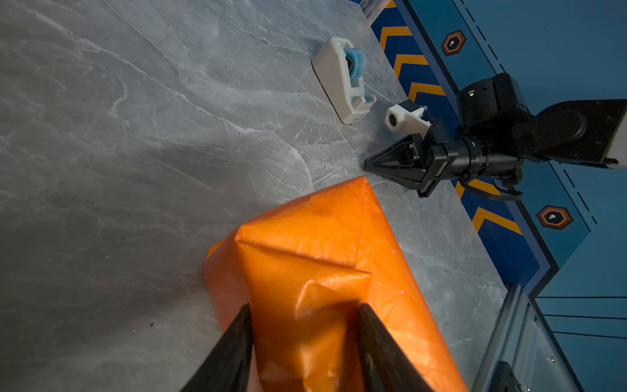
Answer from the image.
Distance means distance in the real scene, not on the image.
distance between point (122, 90) and point (556, 120) ... 43.8 centimeters
distance camera to point (122, 90) ... 19.8 centimeters
closest to lens, point (71, 281) or point (161, 58) ... point (71, 281)
lens-to-point (556, 120) distance ... 23.7 centimeters
measured depth of point (385, 182) ... 35.9 centimeters
front-most of point (383, 83), point (197, 124) ... point (197, 124)
